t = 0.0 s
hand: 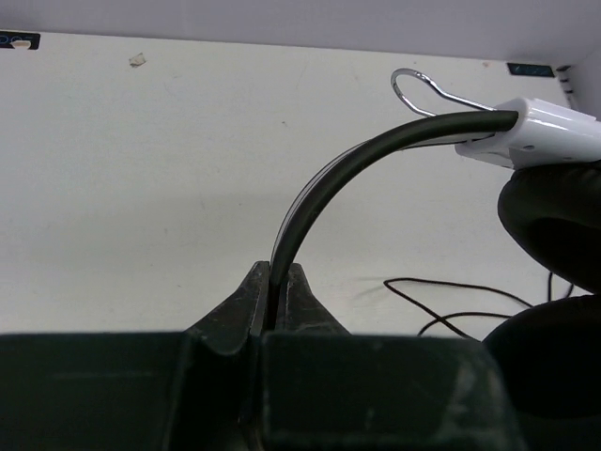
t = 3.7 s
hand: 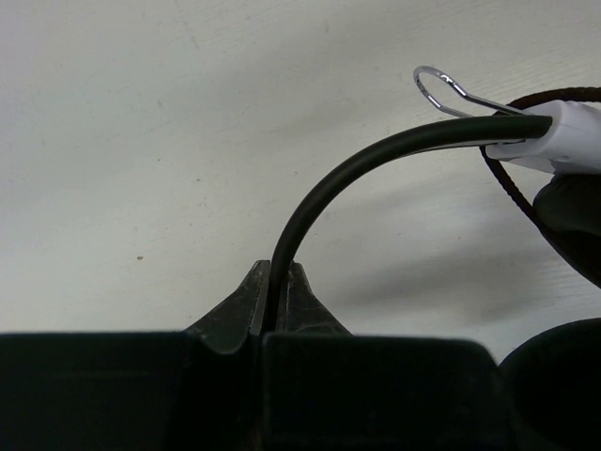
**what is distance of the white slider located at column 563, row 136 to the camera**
Approx. 0.115 meters.

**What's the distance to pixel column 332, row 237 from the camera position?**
Approx. 0.314 meters.

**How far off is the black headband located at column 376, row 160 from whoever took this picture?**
Approx. 0.119 meters.

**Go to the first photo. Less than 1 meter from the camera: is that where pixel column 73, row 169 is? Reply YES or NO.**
YES.

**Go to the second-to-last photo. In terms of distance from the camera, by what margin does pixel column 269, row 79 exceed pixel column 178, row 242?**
Approx. 0.121 meters.

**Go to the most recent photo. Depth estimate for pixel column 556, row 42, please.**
Approx. 0.250 meters.

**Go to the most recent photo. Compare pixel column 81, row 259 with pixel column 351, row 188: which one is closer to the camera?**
Pixel column 351, row 188.

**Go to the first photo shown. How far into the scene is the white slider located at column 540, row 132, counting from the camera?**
Approx. 0.120 meters.

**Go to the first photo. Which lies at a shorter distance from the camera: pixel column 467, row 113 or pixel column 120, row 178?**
Pixel column 467, row 113.

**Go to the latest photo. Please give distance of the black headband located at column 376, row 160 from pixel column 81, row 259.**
Approx. 0.386 meters.

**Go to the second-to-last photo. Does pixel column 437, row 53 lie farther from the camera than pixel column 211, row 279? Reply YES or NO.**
YES.

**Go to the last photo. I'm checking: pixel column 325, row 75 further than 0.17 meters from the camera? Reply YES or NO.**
YES.

